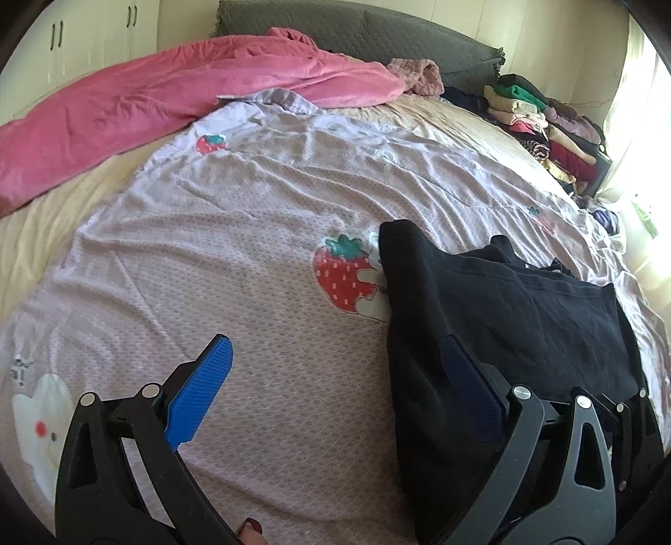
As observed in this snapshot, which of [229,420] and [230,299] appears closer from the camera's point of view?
[229,420]

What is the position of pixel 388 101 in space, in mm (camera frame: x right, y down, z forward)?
(192, -597, 777)

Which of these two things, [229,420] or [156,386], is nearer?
[156,386]

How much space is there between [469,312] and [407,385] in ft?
0.26

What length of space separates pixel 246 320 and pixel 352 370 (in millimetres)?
75

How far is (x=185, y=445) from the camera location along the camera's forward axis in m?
0.10

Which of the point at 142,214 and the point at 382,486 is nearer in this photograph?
the point at 382,486

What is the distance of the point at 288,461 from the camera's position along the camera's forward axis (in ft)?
0.35

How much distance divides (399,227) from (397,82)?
3.087 feet

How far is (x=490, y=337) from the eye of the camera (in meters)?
0.15

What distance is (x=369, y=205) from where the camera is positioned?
25.6 cm

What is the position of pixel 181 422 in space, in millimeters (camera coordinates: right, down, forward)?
(-49, 50, 61)

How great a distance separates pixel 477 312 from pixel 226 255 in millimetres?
194

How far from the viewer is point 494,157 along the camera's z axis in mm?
614

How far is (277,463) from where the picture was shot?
104mm

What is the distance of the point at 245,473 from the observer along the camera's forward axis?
9.6 cm

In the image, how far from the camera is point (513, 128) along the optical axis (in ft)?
3.76

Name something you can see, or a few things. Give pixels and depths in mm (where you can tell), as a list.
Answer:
- folded black garment [503,318]: 161 mm
- pink duvet [167,100]: 378 mm
- grey headboard cushion [369,37]
- lilac strawberry-print bedspread [251,234]: 209 mm
